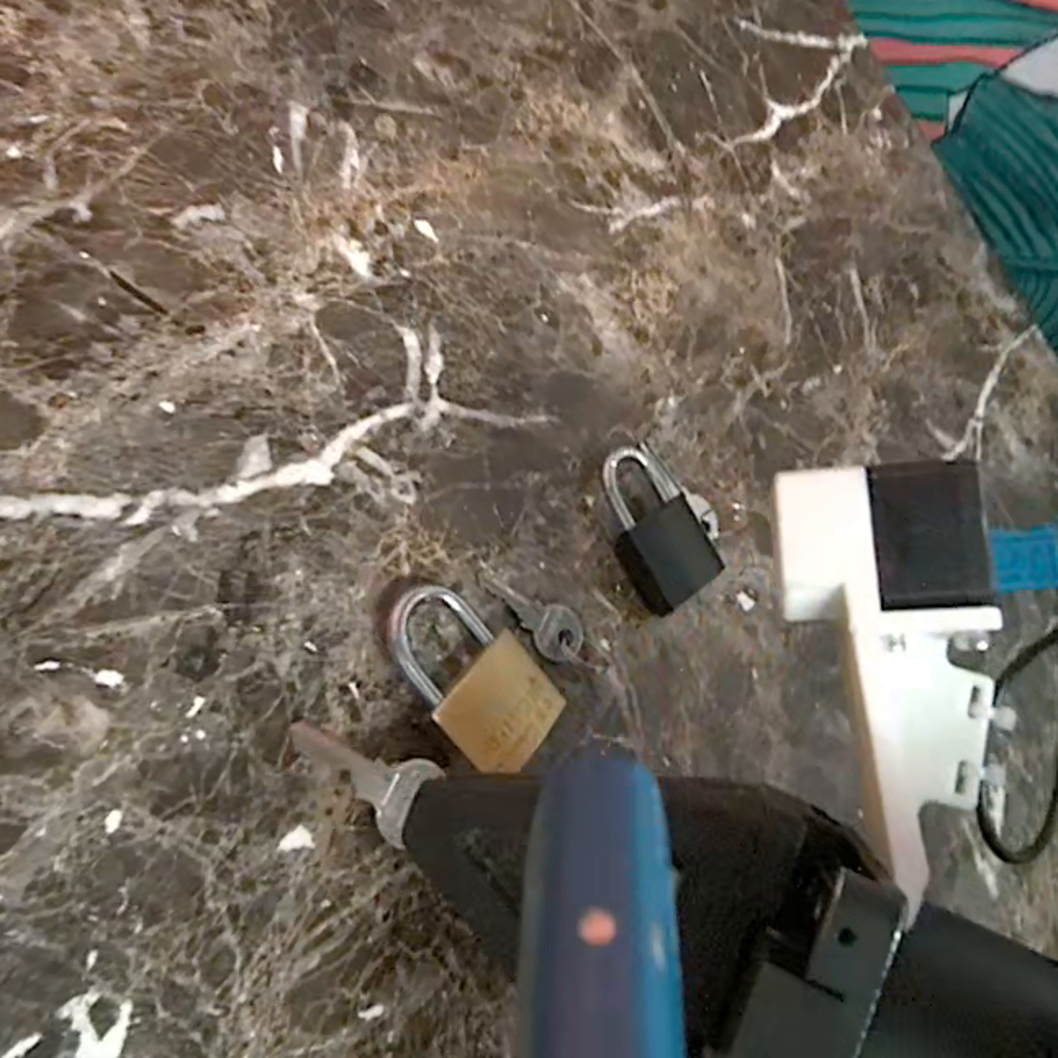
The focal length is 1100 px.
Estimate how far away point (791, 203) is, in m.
0.50
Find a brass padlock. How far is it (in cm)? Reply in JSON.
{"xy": [493, 698], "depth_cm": 29.2}
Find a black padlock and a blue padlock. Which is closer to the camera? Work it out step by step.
Black padlock: pixel (660, 546), depth ~ 35.0 cm
Blue padlock: pixel (593, 954), depth ~ 8.3 cm
Compare the depths: 8.3 < 35.0
Answer: blue padlock
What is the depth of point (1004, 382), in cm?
55.5
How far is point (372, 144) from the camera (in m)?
0.35
